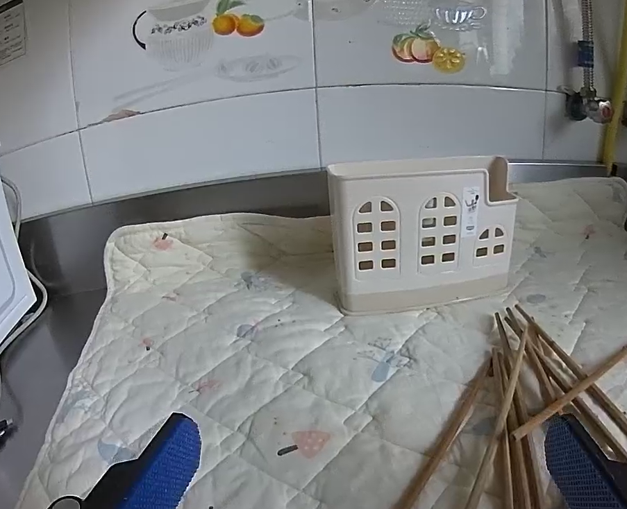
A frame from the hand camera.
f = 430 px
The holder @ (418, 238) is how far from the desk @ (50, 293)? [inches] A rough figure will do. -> 22 in
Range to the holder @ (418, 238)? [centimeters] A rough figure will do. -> 40 cm
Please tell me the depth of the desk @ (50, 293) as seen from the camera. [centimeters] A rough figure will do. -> 58 cm
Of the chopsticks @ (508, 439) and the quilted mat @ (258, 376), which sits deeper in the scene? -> the quilted mat
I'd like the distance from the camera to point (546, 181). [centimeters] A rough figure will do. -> 56 cm
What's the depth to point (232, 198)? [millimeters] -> 551 mm
